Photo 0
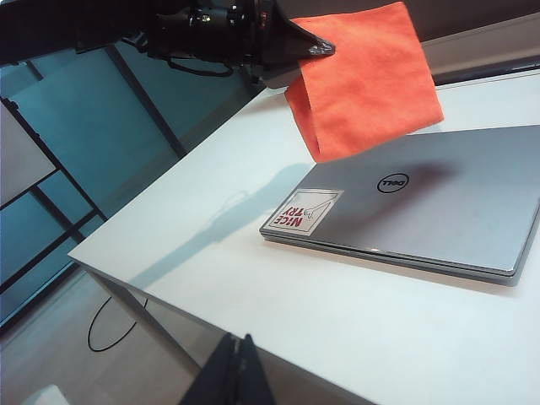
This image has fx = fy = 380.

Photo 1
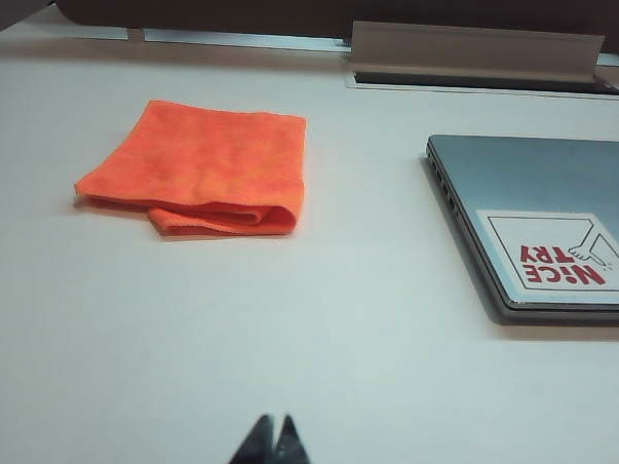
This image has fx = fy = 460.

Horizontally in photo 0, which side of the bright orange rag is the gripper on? Left.
